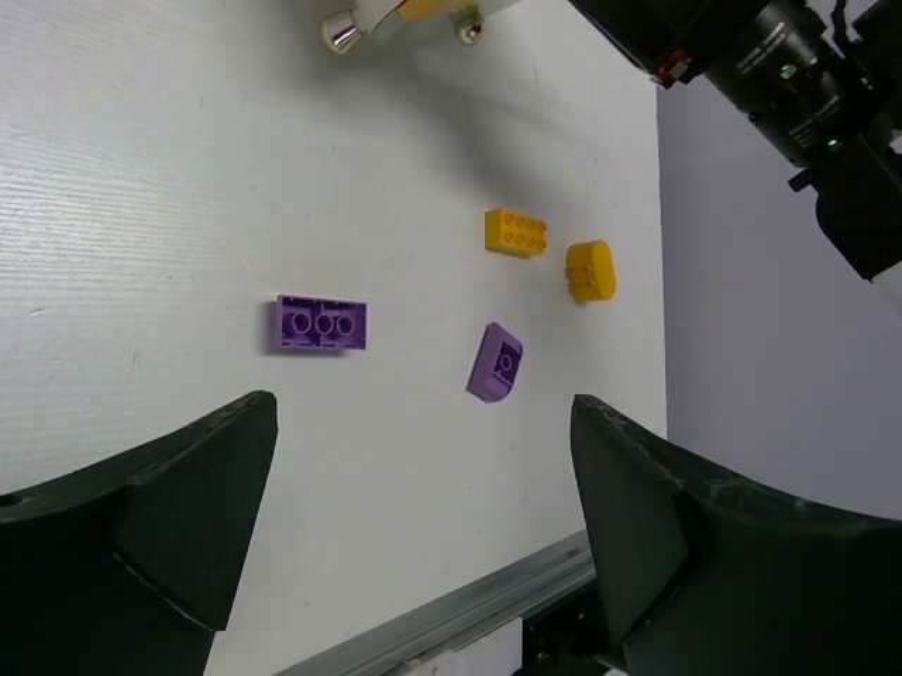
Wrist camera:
The real-world length of the purple lego @ [493, 379] comes to approximately 6 cm.
